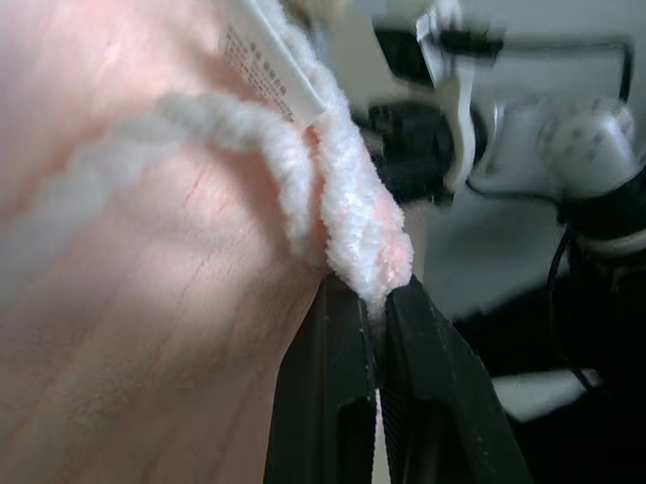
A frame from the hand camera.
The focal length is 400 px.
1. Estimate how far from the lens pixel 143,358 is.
approximately 8.2cm
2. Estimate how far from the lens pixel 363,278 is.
approximately 7.5cm
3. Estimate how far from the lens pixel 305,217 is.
approximately 8.0cm
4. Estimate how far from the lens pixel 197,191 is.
approximately 9.0cm
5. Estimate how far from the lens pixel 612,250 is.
approximately 28.5cm
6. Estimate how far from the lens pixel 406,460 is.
approximately 6.6cm
